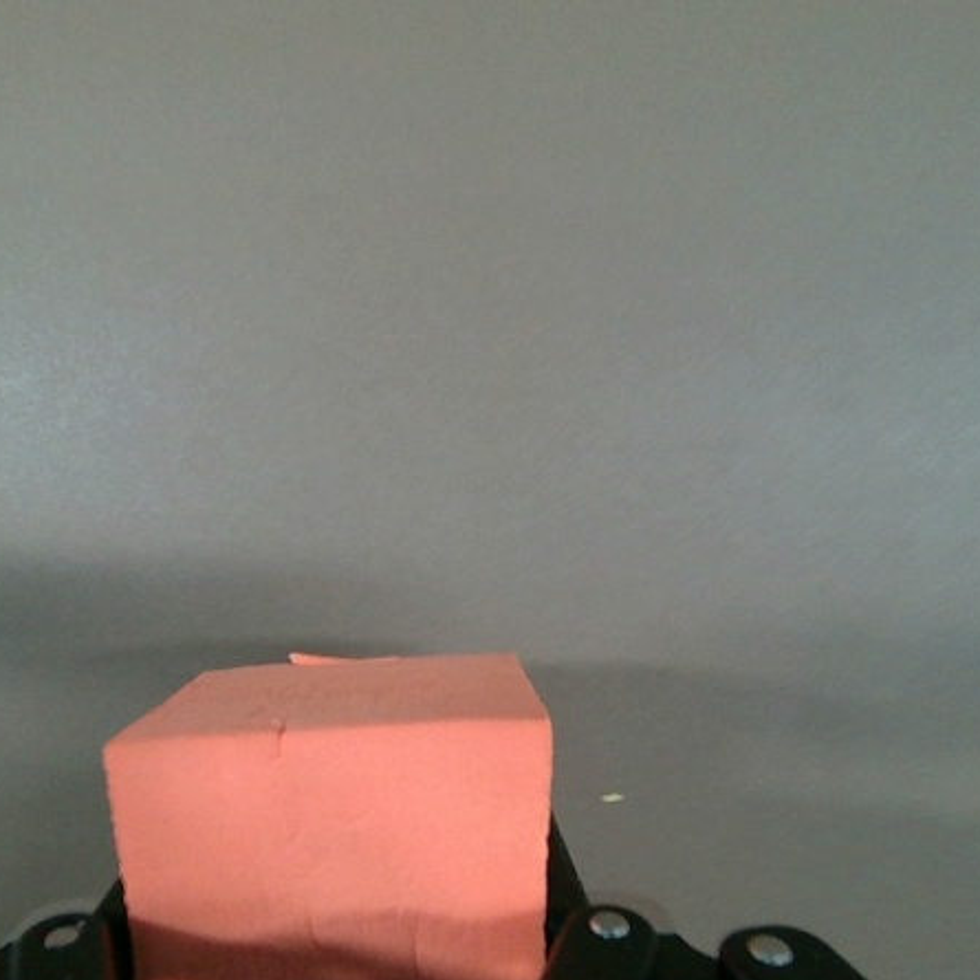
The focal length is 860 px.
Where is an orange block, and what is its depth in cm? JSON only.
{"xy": [333, 824], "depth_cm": 11.8}
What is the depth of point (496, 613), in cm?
24.6
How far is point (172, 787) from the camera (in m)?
0.117
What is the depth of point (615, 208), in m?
0.244
